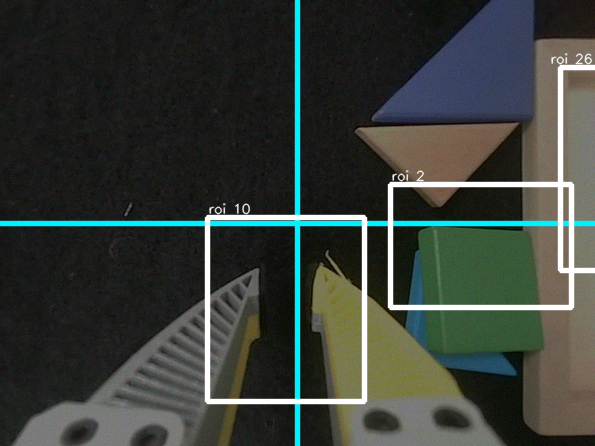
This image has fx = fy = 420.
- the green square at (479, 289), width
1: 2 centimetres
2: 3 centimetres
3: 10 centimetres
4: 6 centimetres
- 2
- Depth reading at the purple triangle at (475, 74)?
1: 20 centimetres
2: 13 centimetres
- 2
